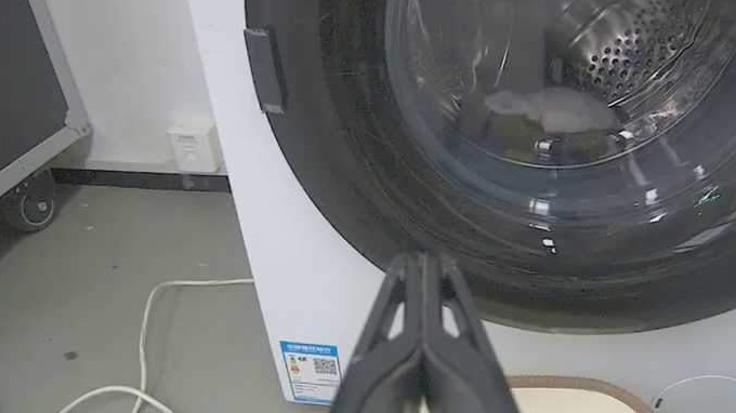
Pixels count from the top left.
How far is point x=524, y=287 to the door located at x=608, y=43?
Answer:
21.5 cm
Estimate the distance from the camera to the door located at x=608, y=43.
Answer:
40.7 cm
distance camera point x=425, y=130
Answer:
46.4 cm
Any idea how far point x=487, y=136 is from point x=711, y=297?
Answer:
23.6 cm
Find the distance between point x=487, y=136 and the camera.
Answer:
46.6 cm
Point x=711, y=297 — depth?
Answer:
41.1 cm
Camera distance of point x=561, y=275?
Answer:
44.3 cm
